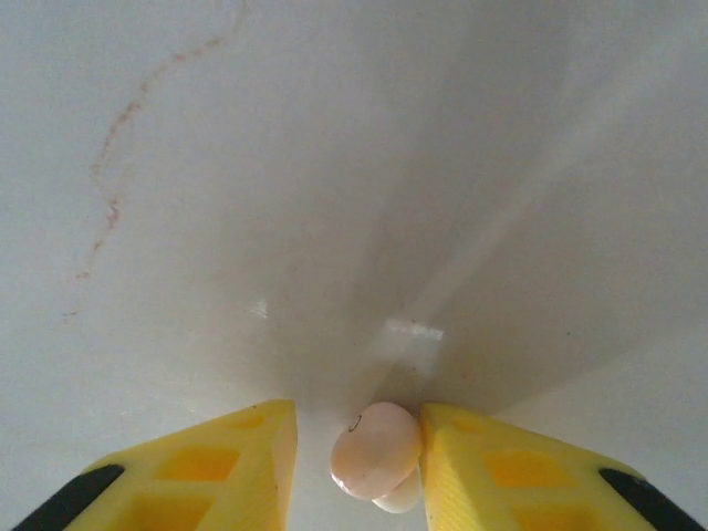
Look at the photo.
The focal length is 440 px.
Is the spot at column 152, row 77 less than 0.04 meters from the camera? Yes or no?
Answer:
No
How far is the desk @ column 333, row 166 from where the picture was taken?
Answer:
I'd say 0.069 meters.
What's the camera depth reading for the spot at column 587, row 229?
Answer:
The spot at column 587, row 229 sits about 0.066 meters away.
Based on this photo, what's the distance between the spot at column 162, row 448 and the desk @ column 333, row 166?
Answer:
Estimated: 0.053 meters.
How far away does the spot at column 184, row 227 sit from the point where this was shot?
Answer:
I'd say 0.081 meters.
